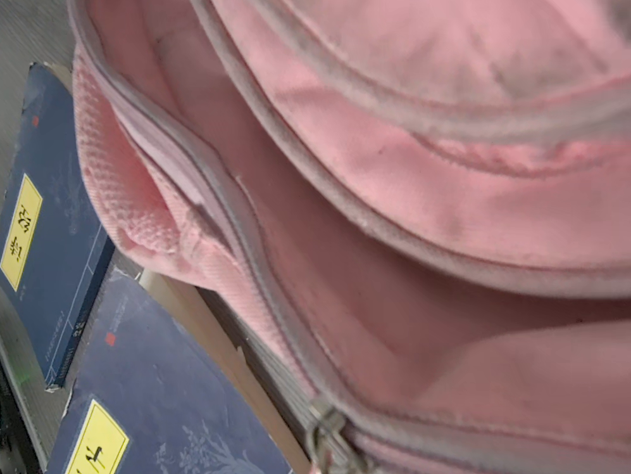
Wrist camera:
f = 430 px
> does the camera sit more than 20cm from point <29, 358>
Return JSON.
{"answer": true}
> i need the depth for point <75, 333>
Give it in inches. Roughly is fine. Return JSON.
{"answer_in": 12}
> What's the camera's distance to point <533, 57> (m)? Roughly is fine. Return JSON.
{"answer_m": 0.07}
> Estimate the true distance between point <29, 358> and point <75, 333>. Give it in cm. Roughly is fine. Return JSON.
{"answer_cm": 12}
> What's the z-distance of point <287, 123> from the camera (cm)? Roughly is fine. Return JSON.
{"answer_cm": 11}
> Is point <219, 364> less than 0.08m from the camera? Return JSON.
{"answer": false}
